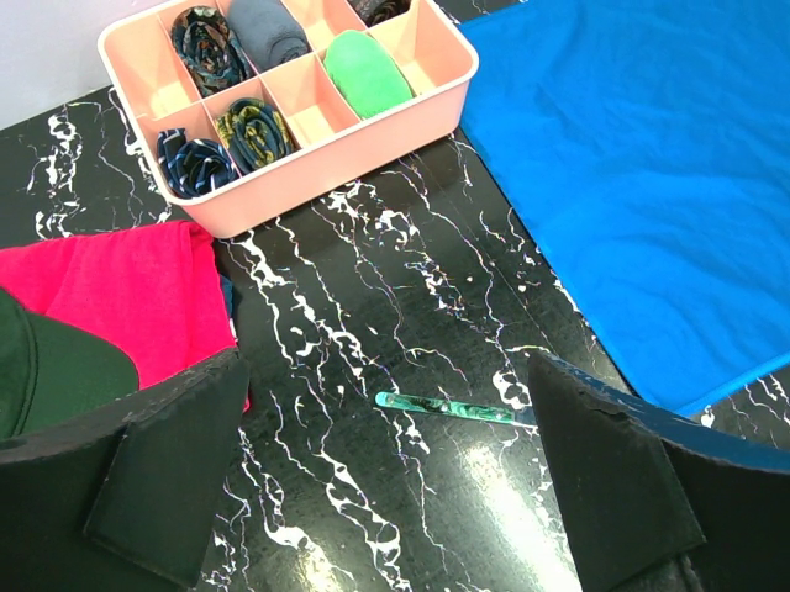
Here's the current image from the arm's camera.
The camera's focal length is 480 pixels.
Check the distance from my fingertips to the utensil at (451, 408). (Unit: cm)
26.9

